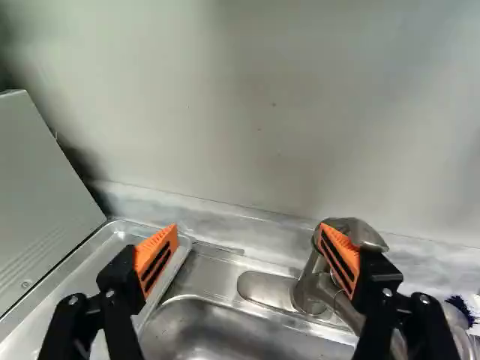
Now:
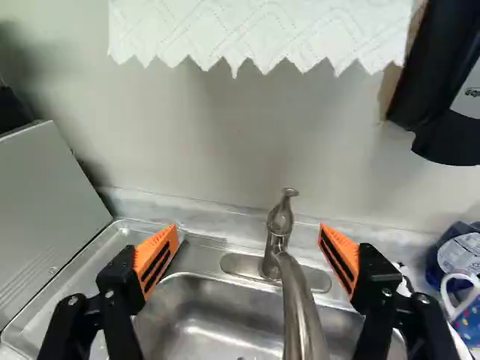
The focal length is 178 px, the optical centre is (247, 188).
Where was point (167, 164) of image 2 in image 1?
[172, 153]
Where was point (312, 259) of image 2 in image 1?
hidden
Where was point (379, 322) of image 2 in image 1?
on the gripper
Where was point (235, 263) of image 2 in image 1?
[256, 286]
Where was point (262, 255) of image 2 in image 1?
[295, 277]
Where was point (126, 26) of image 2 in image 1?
out of view
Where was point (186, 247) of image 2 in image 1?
[193, 258]
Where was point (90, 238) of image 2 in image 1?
[77, 243]
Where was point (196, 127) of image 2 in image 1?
[212, 100]
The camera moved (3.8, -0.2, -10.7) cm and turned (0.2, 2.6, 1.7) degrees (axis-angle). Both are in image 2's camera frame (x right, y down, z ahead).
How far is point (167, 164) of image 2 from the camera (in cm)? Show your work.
In image 1: (172, 153)
Lens distortion: small
With the camera's turn undone = (172, 153) rotated by (-0.2, -2.6, -1.7) degrees = (161, 155)
Disparity in y = 155 - 164 = -9 px, too small to triangulate
Depth by eye ≈ 44.3 cm
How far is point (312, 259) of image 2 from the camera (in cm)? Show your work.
In image 1: hidden, so can't triangulate
Depth by eye ≈ 44.9 cm
